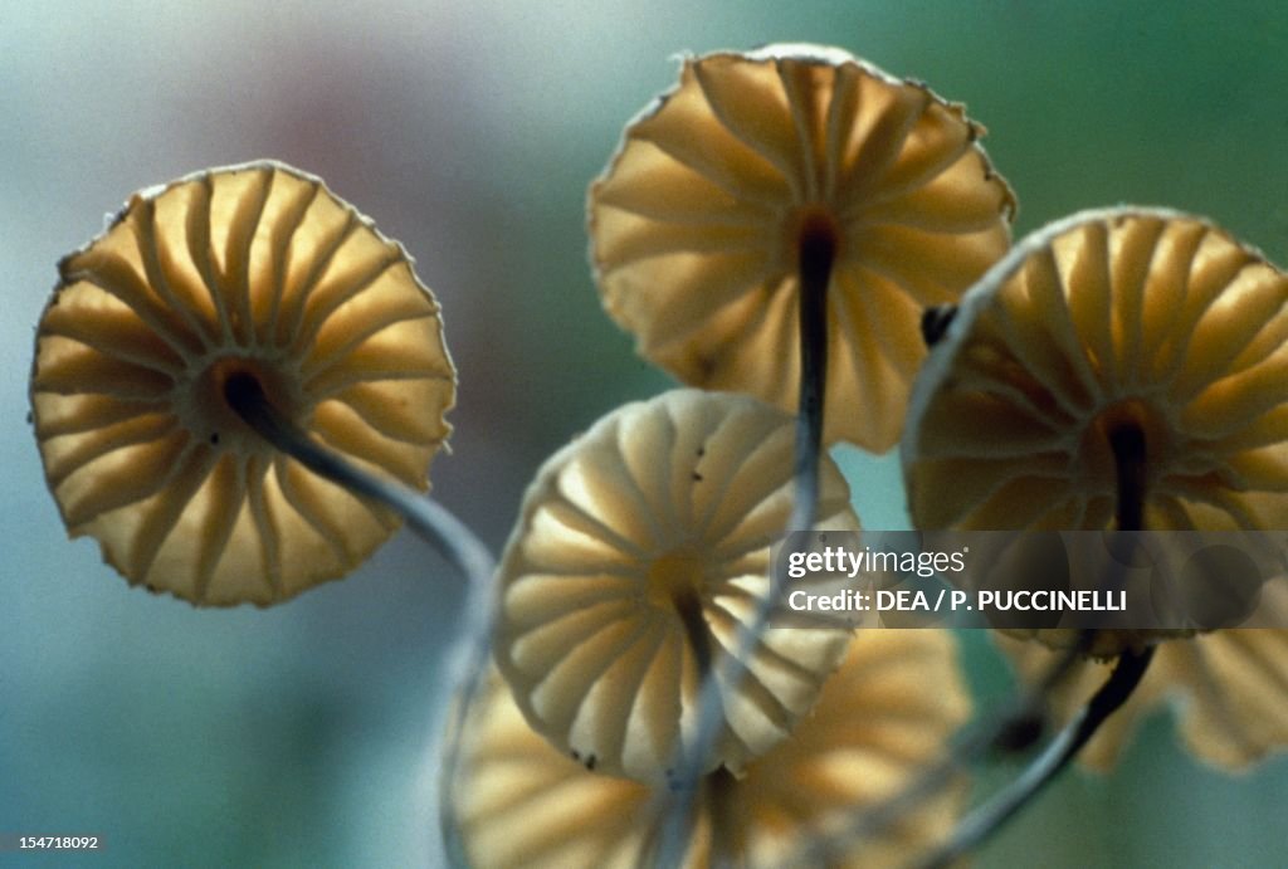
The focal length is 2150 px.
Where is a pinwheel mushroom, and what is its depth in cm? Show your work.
Location: (216, 343)
Endpoints: (155, 587), (317, 177)
Apparent span = √((317 − 155)² + (587 − 177)²) = 441 px
True span ≈ 1.2 cm
Depth = focal length × true span / apparent span = 2150 × 1.2 / 441 = 5.9 cm
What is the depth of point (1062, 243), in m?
0.052
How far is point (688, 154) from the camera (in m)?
0.059
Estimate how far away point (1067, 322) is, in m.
0.053
